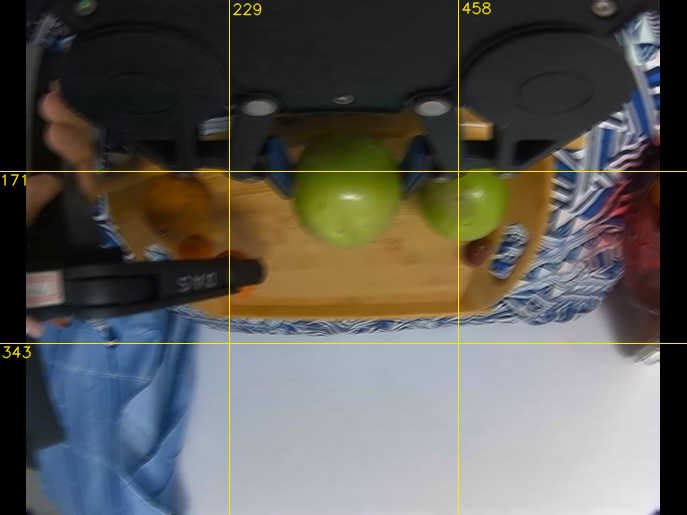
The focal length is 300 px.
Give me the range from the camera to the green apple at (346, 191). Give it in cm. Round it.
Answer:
It's about 11 cm away.
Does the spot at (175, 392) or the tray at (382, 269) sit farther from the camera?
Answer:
The spot at (175, 392) is more distant.
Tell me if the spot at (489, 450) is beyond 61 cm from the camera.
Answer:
no
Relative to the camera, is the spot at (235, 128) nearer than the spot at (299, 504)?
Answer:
yes
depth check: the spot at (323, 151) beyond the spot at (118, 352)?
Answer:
no
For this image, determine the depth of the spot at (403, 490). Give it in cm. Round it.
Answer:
About 37 cm.
